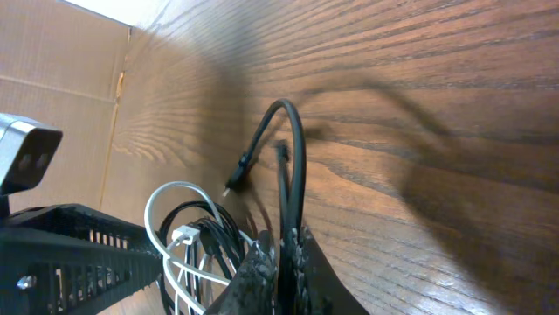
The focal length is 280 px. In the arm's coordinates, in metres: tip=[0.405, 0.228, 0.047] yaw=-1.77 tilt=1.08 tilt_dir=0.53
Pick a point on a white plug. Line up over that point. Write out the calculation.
White plug: at (185, 232)
Where the gripper would land: (371, 256)
Error right in the picture ≈ -0.119 m
Error up in the picture ≈ 0.012 m
Picture right, in the arm's axes = (cos(yaw), sin(yaw)) = (cos(-1.77), sin(-1.77)) = (-0.198, -0.980)
Picture up, in the arm's axes = (-sin(yaw), cos(yaw)) = (0.980, -0.198)
Move = error right × picture right + error up × picture up = -0.119 × (-0.198, -0.980) + 0.012 × (0.980, -0.198) = (0.035, 0.114) m
Target = tip + move = (0.405, 0.228) + (0.035, 0.114) = (0.440, 0.342) m
Distance to move = √(0.035² + 0.114²) = 0.119 m
Lined up already (within 0.02 m)? 0.119 ≥ 0.02, so no
